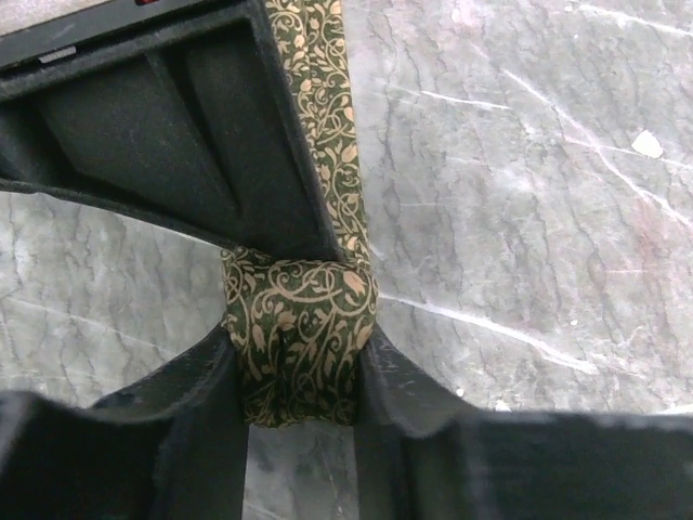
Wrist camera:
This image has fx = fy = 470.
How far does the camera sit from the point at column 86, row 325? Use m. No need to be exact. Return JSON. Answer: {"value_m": 0.16}
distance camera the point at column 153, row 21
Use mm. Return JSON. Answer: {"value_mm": 82}
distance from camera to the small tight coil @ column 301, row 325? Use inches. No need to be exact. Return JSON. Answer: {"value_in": 5}
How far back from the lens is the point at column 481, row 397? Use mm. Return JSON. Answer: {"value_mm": 151}
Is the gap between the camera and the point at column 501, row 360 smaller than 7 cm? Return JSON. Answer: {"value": false}
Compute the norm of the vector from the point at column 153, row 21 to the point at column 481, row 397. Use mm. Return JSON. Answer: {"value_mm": 136}
